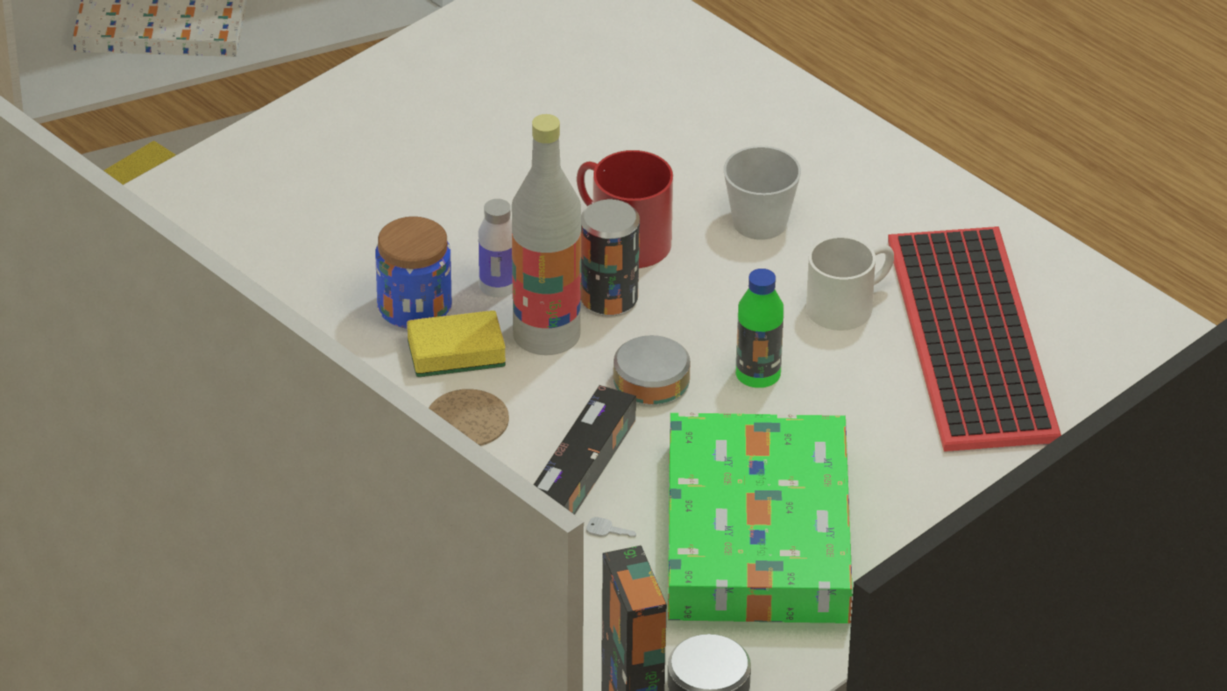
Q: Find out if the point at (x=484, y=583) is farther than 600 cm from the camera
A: no
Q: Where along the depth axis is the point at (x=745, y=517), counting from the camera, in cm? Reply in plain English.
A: 430 cm.
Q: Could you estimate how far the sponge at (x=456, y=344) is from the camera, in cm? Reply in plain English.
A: About 454 cm from the camera.
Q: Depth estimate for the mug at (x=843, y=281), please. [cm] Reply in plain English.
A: Roughly 456 cm from the viewpoint.
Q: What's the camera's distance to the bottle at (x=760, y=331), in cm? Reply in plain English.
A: Close to 448 cm.
